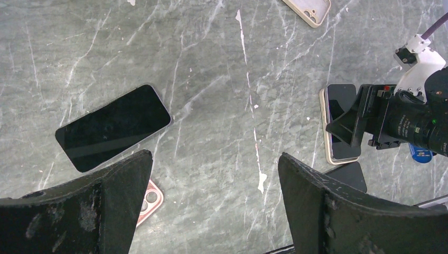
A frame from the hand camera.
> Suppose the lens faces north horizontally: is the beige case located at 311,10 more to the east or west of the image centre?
east
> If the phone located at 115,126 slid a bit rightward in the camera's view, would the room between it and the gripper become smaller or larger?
smaller
